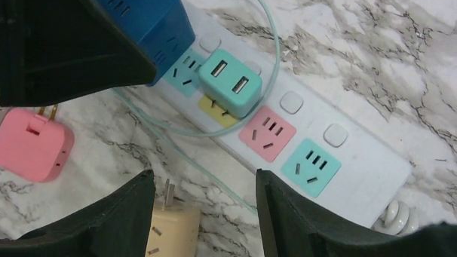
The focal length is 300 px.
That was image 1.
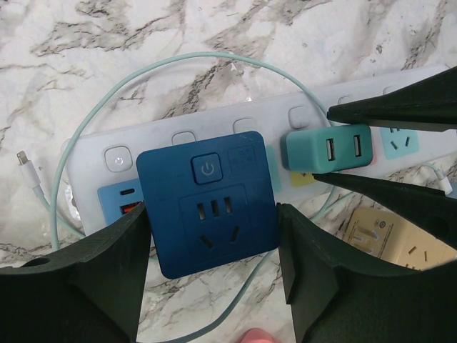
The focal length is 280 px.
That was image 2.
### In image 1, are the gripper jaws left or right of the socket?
Left.

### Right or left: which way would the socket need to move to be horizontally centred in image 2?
Left.

